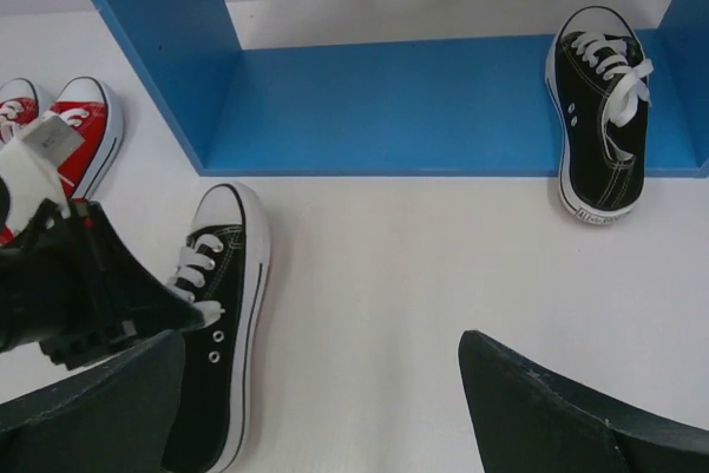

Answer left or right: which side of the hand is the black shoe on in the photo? Right
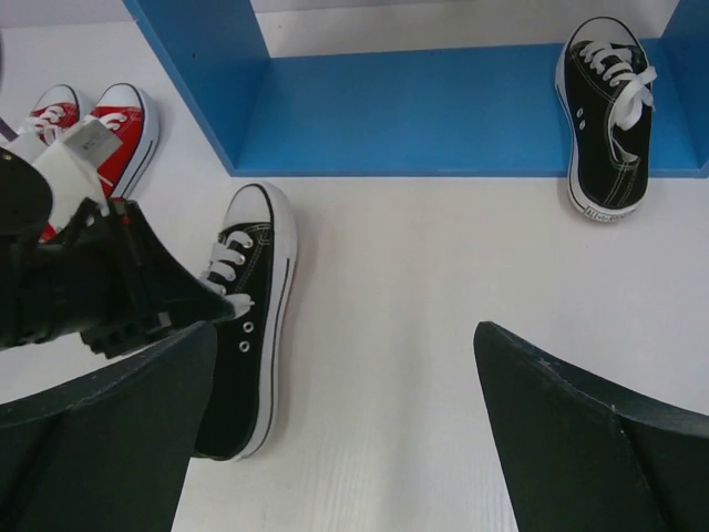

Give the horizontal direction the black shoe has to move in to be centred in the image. Left
